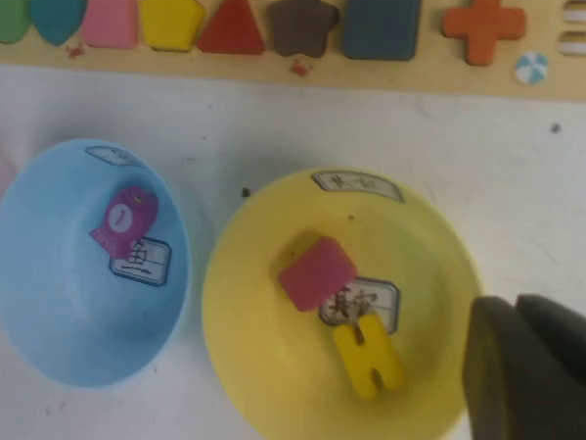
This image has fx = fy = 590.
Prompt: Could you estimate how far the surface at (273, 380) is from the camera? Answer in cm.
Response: roughly 27.7 cm

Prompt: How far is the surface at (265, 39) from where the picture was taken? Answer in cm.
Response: roughly 30.5 cm

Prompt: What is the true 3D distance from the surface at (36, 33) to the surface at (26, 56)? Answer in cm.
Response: roughly 1.5 cm

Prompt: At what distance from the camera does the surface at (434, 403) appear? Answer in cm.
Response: roughly 24.6 cm

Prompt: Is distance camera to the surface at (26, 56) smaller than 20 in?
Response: yes

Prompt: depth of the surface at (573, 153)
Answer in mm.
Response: roughly 256 mm

